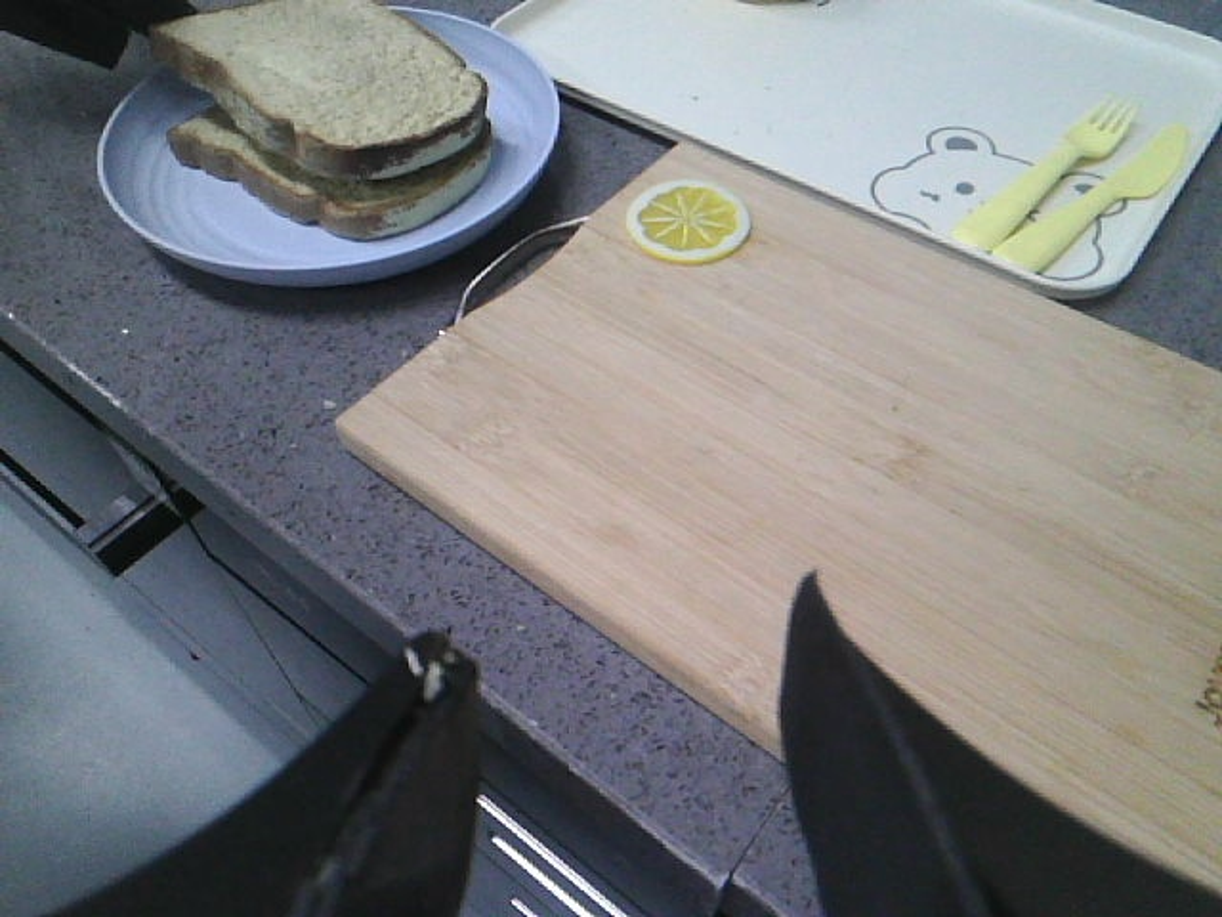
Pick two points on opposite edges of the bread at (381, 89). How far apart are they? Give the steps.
Real span ≈ 13.3 cm
Endpoints: (203, 89), (485, 89)
Apparent span = 485 − 203 = 282 px
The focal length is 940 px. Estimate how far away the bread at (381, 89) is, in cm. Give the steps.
Depth = focal length × real span / apparent span = 940 × 13.3 / 282 = 44.3 cm
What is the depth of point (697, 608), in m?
0.317
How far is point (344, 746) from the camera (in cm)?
8.5
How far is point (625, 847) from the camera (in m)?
0.306
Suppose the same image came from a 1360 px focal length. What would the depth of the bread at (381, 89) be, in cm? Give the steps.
Depth = focal length × real span / apparent span = 1360 × 13.3 / 282 = 64.1 cm
